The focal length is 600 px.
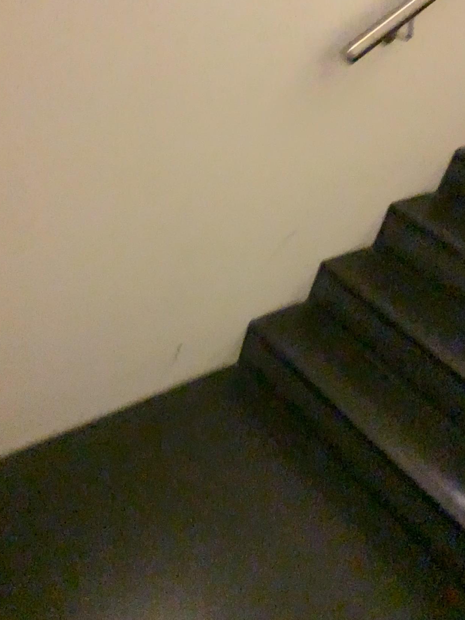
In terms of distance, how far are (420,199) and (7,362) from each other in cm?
145

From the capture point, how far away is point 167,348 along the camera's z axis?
5.63 ft

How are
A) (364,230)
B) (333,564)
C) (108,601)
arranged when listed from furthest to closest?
1. (364,230)
2. (333,564)
3. (108,601)

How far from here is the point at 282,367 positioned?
187 cm

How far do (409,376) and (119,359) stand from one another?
846mm

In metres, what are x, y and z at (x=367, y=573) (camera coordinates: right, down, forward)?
(0.33, 0.65, 1.47)

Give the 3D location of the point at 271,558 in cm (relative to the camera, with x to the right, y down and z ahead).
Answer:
(9, 60, 144)

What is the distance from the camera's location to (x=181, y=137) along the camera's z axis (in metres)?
1.26

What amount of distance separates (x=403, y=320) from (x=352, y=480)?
50 centimetres

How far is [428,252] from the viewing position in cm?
197

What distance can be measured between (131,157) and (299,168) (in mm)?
541

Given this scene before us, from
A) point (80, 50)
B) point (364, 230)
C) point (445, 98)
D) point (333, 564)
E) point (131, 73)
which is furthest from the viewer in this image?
point (364, 230)

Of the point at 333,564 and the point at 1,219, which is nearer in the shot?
the point at 1,219

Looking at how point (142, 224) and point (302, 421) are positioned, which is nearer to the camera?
point (142, 224)

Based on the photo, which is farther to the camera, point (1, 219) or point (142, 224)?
point (142, 224)

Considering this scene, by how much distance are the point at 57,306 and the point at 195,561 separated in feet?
2.21

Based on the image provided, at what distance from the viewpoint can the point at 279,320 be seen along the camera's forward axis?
6.38 ft

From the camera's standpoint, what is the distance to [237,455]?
5.46 feet

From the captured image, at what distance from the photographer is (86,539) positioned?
4.53 feet

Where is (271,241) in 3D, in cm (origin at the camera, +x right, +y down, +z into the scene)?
(11, -20, 171)

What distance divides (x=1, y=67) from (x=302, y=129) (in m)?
0.77

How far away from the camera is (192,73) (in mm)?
1172

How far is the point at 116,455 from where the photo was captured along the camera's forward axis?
5.18ft
